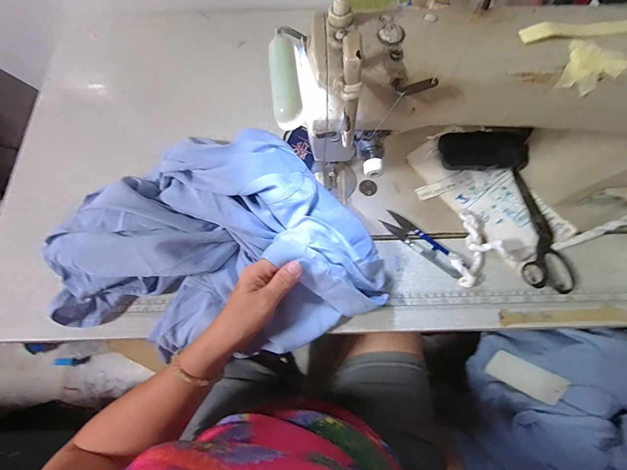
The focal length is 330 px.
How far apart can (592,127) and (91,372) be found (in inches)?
53.64

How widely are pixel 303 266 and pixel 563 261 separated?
32.1 centimetres

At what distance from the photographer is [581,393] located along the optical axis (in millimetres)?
452

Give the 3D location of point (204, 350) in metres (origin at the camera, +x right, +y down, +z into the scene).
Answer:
(-0.112, 0.118, 0.337)

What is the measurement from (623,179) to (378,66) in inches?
13.24

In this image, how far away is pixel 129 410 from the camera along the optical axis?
1.153 ft

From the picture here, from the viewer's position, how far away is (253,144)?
385 mm

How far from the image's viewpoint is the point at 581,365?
1.579ft

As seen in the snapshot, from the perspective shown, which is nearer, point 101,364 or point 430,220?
point 430,220

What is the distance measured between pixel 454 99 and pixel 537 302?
0.898ft

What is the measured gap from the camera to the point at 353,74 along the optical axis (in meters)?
0.224

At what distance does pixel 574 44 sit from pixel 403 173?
9.00 inches

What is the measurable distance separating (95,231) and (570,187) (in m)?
0.557

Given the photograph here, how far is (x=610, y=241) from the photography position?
41.6 centimetres

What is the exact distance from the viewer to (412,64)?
248 millimetres

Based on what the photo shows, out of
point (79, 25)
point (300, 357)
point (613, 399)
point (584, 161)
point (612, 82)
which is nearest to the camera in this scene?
point (612, 82)

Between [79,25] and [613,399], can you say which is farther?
[79,25]

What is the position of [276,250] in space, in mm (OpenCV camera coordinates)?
(-40, 17, 356)

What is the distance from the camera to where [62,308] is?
376 millimetres

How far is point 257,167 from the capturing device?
0.374 meters

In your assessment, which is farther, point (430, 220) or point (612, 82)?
point (430, 220)

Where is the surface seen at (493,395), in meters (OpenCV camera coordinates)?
(0.296, 0.264, 0.542)

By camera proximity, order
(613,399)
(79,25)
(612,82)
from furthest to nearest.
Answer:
1. (79,25)
2. (613,399)
3. (612,82)
